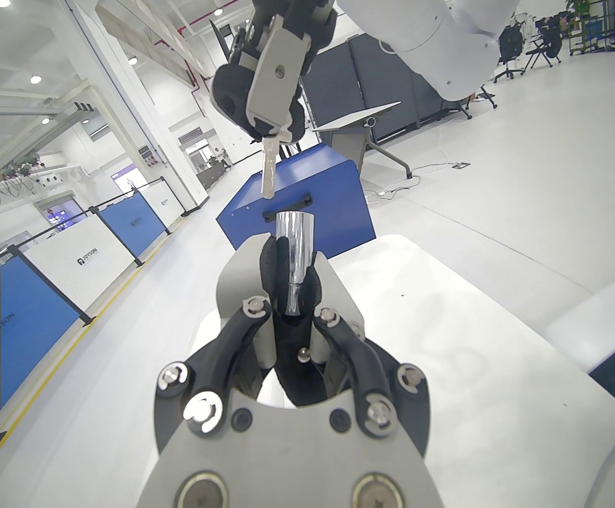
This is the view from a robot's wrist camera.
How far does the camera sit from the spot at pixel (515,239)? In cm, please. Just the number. 119.0
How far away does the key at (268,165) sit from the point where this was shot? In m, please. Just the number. 0.138
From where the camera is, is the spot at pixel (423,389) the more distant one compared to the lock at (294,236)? no
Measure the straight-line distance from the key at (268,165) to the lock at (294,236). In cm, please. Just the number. 5.4
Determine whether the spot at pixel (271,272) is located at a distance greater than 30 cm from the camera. no
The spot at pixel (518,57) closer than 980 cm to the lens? yes
